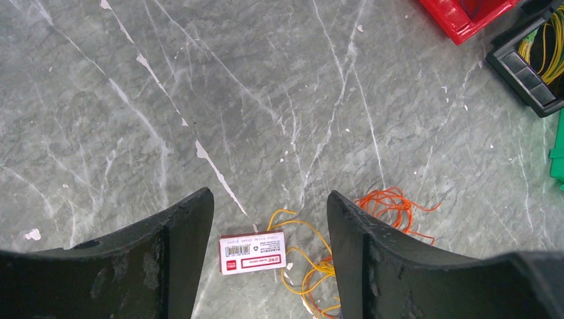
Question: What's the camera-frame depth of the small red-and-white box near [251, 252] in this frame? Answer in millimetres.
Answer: 304 millimetres.

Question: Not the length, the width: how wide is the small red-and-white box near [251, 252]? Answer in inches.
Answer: 1.5 inches.

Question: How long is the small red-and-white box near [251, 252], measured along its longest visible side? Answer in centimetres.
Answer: 6.9 centimetres.

